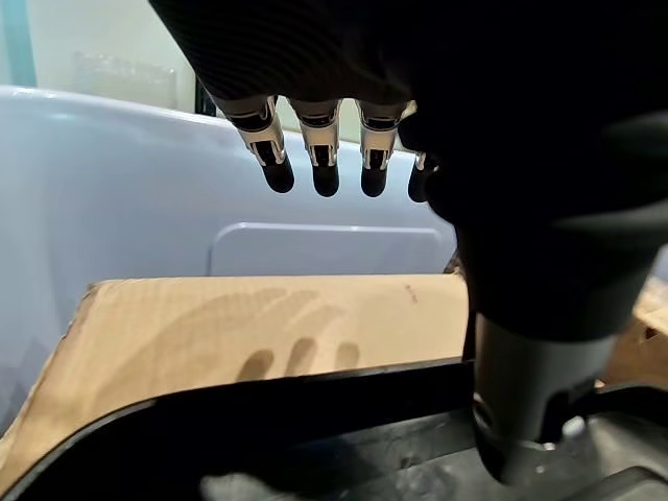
Operator: Give me the depth of pixel (25, 448).
Robot: 4.6in.
Operator: how far is pixel (647, 365) from pixel (339, 68) in real life
Robot: 8.7in.
Operator: Identify whichever of pixel (339, 68) and pixel (118, 371) lies farther from the camera.
Robot: Pixel (118, 371).
Operator: Report the depth value at pixel (647, 365).
Robot: 7.0in.
Operator: how far is pixel (148, 344) from pixel (25, 448) in real life
Robot: 2.2in.
Operator: Need to know if pixel (346, 481) is further from the camera than pixel (148, 344).
Robot: No.
